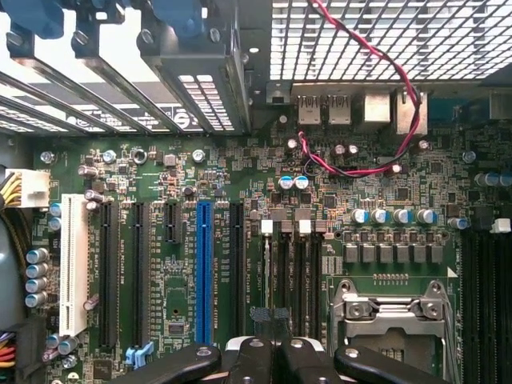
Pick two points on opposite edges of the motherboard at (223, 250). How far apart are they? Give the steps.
Real size ≈ 26.3 cm
Edges: (48, 251), (461, 250)
Size in the image = √((461 − 48)² + (251 − 250)²) = 413 px
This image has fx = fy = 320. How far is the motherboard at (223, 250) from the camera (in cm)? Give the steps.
Distance from the camera = focal length × real size / size in the image = 320 × 26.3 / 413 = 20.4 cm
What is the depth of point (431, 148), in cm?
19.9
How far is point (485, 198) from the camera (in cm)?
19.7
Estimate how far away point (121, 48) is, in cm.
9.8
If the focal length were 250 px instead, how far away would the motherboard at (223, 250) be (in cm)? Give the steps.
Distance from the camera = focal length × real size / size in the image = 250 × 26.3 / 413 = 15.9 cm
